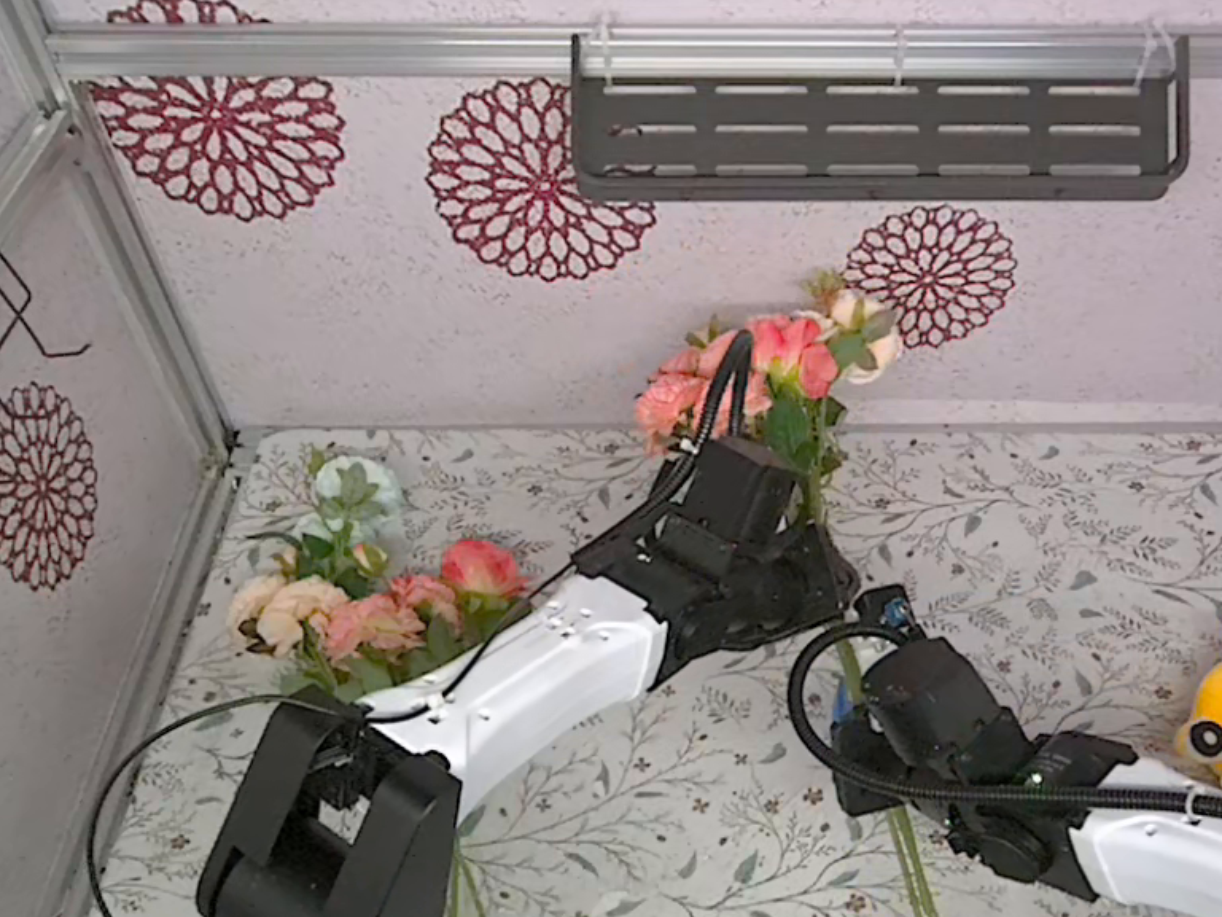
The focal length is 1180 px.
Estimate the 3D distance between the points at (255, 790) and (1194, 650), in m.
0.830
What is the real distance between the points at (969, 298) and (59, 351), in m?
0.801
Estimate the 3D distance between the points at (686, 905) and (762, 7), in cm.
70.6
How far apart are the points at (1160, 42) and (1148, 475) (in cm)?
43.4
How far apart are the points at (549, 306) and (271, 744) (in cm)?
71.9
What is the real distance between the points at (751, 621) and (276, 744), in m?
0.341
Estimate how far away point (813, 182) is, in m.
0.952
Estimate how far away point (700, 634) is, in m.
0.688
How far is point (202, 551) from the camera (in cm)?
117.4
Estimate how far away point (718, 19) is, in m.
0.945
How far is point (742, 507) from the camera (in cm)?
71.1
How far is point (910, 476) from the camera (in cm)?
120.5
